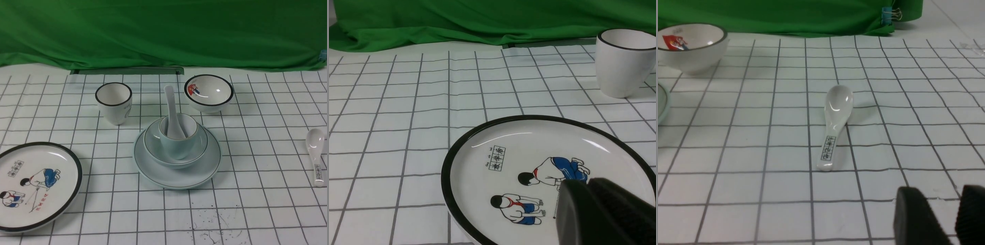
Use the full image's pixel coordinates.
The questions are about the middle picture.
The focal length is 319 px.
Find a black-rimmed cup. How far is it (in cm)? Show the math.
Location: (622, 68)
Edge pixels: (627, 96), (631, 29)
Size in the image = √((631 - 627)² + (96 - 29)²) = 67 px
Actual size ≈ 9.1 cm
Distance = focal length · actual size / size in the image = 319 · 9.1 / 67 = 43.3 cm
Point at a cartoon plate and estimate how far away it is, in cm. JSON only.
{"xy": [474, 188], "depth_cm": 29.9}
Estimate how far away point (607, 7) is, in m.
0.59
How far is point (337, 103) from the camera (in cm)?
44.8
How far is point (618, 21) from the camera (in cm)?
60.1
